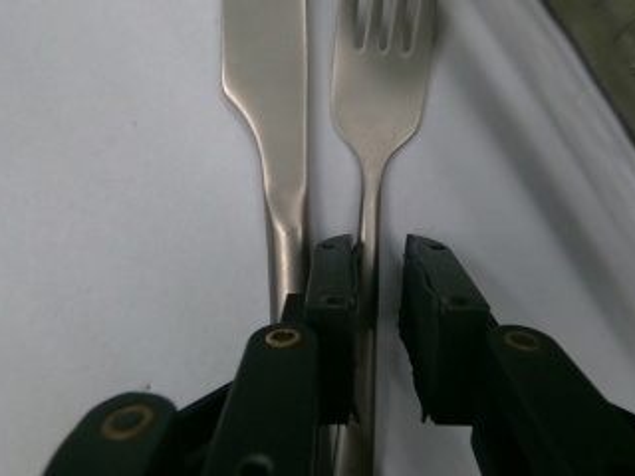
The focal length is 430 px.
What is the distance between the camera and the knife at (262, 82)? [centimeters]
10.5 cm
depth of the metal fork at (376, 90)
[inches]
4.1 in
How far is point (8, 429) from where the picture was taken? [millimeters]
111 mm
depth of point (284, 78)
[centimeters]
10.4 cm
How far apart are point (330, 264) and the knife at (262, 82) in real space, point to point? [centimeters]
5.1 cm
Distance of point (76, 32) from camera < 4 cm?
No
